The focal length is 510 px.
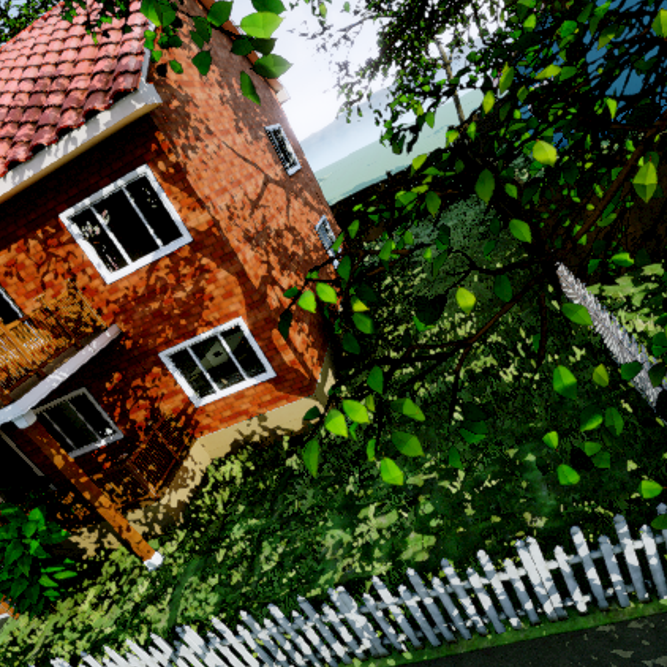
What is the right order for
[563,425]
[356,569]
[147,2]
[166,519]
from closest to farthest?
1. [147,2]
2. [356,569]
3. [563,425]
4. [166,519]

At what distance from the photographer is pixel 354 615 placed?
17.0ft

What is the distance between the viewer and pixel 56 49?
35.1 ft

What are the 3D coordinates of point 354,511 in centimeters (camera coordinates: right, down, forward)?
(35, 284, 774)

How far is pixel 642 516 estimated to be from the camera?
5411mm

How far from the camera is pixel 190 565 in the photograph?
8.54 metres

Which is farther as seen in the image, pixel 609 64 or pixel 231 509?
pixel 231 509

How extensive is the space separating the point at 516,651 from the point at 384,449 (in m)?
4.17

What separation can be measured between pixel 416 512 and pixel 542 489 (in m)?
1.79

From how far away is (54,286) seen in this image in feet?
33.3

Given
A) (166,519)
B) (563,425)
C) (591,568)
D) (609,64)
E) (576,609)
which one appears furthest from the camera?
(166,519)

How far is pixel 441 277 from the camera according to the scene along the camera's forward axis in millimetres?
14910

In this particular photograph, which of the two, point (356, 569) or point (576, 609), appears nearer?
point (576, 609)

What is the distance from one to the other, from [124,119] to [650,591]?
9.28m

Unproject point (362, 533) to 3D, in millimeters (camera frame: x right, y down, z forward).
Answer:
(443, 2993, 7237)

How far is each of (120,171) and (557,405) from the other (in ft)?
26.8

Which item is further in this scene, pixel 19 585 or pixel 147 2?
pixel 19 585

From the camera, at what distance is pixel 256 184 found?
1227 cm

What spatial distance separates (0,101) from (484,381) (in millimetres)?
10562

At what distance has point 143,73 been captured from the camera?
327 inches

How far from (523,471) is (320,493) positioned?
3.50m

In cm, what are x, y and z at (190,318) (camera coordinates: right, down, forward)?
(-276, -23, 1006)

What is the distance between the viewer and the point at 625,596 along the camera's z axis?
15.2ft
